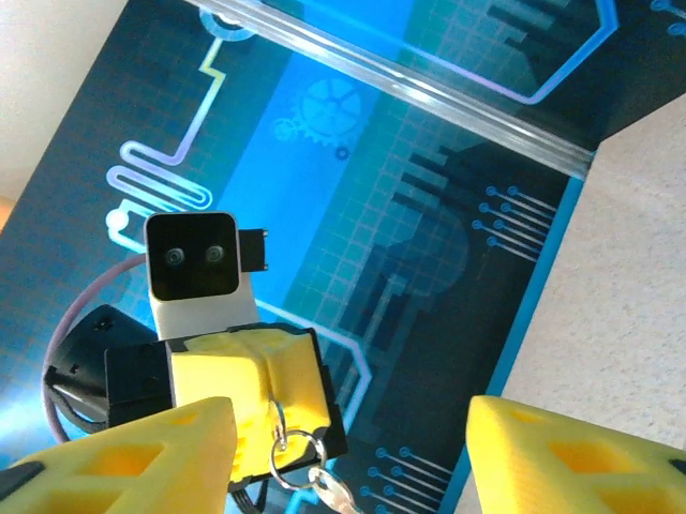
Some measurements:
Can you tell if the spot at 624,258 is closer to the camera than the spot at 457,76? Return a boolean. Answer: true
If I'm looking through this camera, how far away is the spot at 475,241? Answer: 81.2 centimeters
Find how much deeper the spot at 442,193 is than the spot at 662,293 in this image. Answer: 36.4 centimeters
